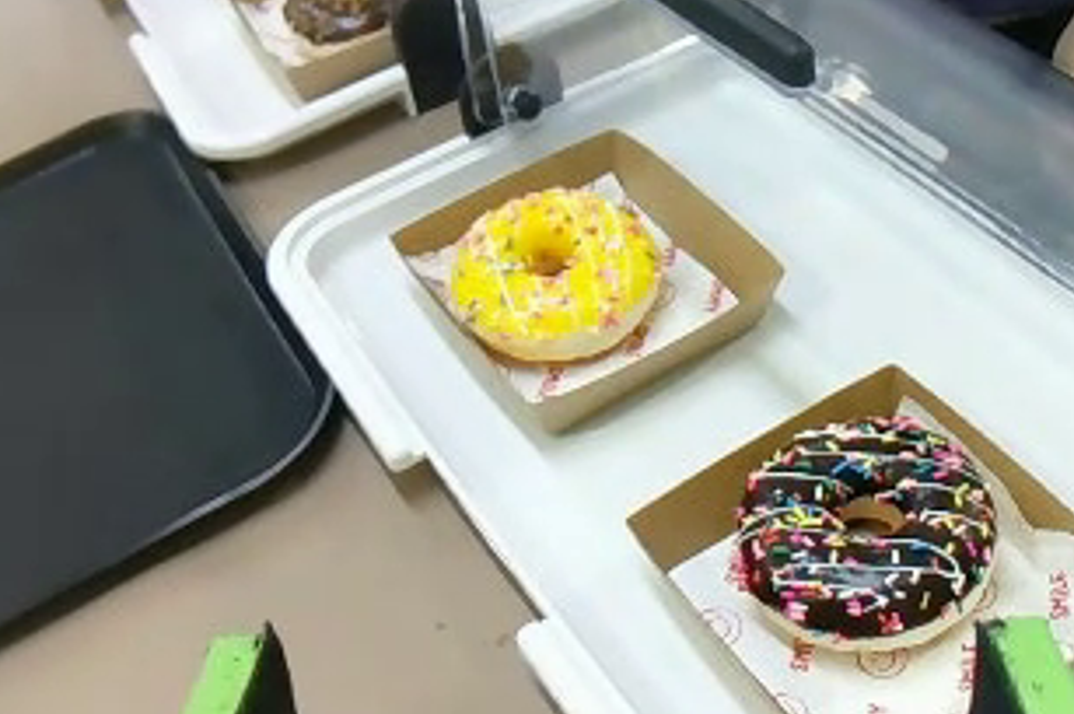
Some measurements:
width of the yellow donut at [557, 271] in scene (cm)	9.4
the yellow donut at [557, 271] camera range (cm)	55.9
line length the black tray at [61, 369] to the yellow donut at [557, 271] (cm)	26.4
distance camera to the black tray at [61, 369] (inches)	22.7
